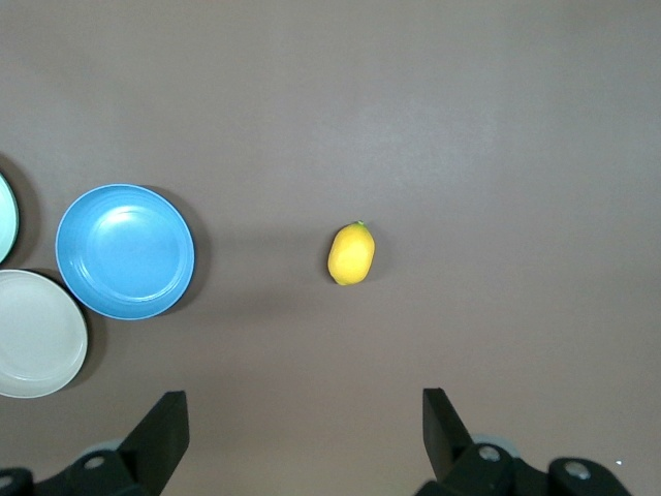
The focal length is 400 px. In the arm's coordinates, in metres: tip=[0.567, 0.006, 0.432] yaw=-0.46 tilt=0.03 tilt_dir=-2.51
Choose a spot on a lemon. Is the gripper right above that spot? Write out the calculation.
Lemon: at (352, 250)
Where the gripper would land: (327, 247)
Error right in the picture ≈ 0.035 m
Error up in the picture ≈ 0.003 m
Picture right, in the arm's axes = (cos(yaw), sin(yaw)) = (cos(-0.46), sin(-0.46)) = (0.896, -0.444)
Picture up, in the arm's axes = (-sin(yaw), cos(yaw)) = (0.444, 0.896)
Move = error right × picture right + error up × picture up = 0.035 × (0.896, -0.444) + 0.003 × (0.444, 0.896) = (0.033, -0.013) m
New position = tip + move = (0.567, 0.006) + (0.033, -0.013) = (0.600, -0.007) m
Length of the move = √(0.033² + (-0.013)²) = 0.035 m
Lined up (within 0.02 m)? 0.035 ≥ 0.02, so no
